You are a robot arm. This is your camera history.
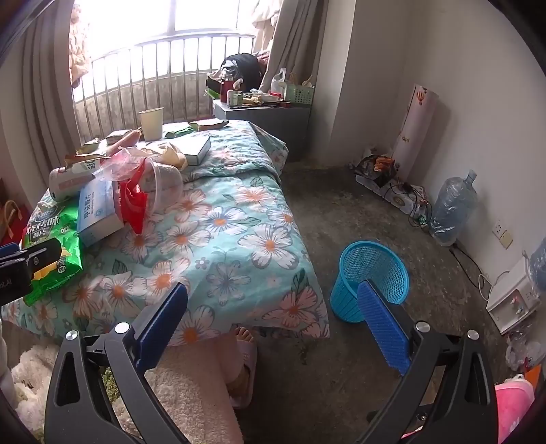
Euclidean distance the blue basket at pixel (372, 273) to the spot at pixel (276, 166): 20.8 inches
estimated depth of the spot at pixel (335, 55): 37.6 inches
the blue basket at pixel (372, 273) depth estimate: 28.0 inches
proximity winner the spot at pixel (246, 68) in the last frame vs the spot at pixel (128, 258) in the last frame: the spot at pixel (128, 258) in the last frame
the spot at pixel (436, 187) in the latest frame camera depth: 44.7 inches
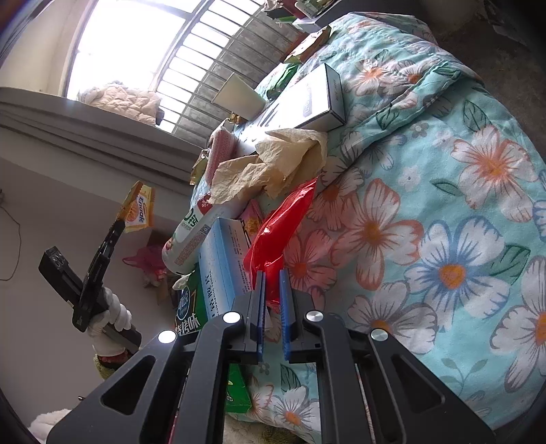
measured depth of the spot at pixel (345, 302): 5.5 inches
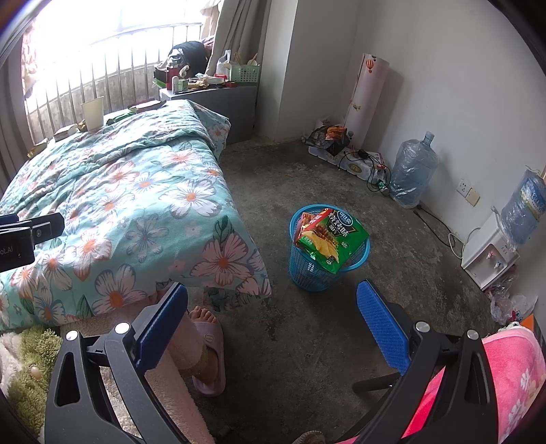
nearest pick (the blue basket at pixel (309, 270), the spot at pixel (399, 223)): the blue basket at pixel (309, 270)
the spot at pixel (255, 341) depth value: 22.5 inches
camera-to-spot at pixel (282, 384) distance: 19.0 inches
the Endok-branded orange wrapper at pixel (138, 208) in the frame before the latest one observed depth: 11.4 inches
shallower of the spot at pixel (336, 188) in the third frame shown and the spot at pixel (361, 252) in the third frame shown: the spot at pixel (361, 252) in the third frame shown
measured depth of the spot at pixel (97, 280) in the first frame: 7.4 inches
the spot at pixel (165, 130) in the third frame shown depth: 13.3 inches
